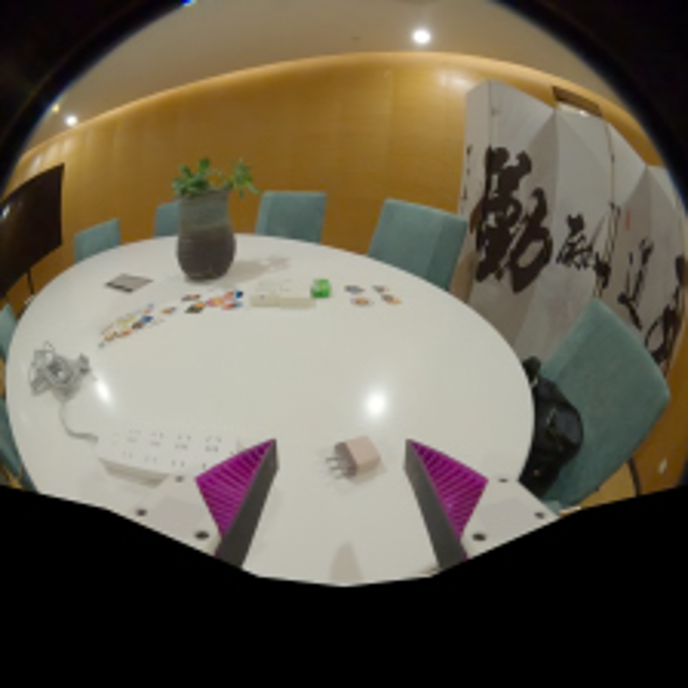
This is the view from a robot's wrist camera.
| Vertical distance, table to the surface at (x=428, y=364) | 0.000 meters |
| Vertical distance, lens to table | 0.300 meters |
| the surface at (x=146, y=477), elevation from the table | 0.016 meters |
